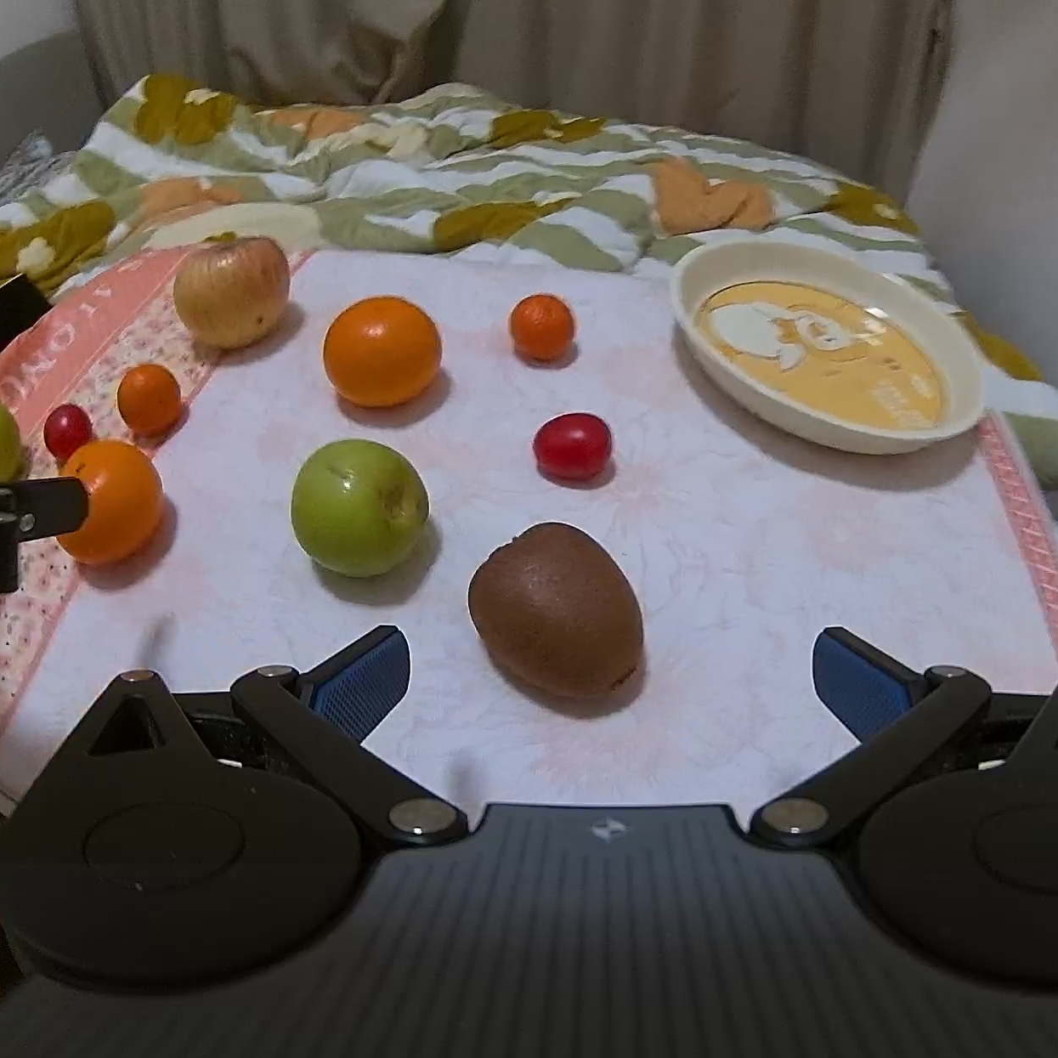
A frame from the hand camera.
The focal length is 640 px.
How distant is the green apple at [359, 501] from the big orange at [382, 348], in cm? Around 9.8 centimeters
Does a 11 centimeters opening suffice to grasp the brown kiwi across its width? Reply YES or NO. YES
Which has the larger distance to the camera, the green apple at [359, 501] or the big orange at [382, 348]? The big orange
